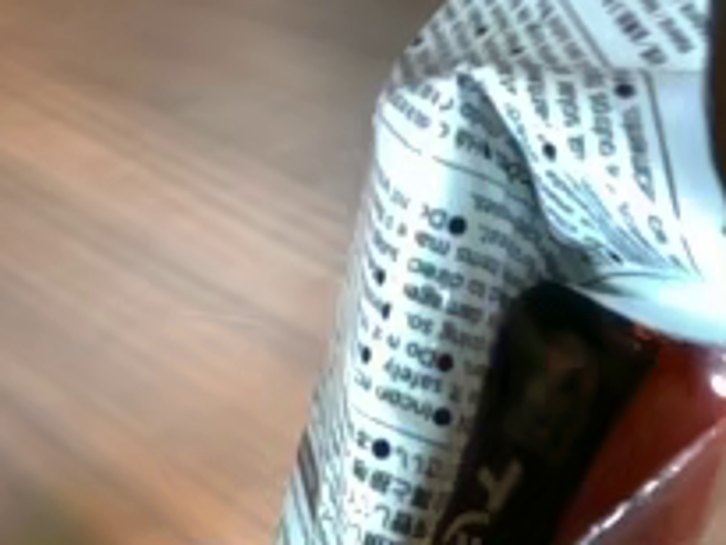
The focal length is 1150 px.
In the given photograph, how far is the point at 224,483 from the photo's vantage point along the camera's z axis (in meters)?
0.288

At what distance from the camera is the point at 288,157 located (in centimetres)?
24.5

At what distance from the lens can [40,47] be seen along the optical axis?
0.933 ft

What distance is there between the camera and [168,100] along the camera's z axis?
0.860 feet

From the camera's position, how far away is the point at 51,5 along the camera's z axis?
278mm

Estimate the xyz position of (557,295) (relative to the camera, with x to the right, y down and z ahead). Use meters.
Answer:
(0.015, 0.002, 0.091)

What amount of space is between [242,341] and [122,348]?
0.148 feet

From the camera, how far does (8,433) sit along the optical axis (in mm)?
345

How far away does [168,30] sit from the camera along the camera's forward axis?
25.6cm

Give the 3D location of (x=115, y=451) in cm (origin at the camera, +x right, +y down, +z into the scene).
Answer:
(-6.8, 4.9, 31.5)

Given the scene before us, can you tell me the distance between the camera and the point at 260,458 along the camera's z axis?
27.7 cm

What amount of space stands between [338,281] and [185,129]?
0.051 meters

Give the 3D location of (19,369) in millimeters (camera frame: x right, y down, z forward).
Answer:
(-99, 28, 332)

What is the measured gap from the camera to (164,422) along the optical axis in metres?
0.297
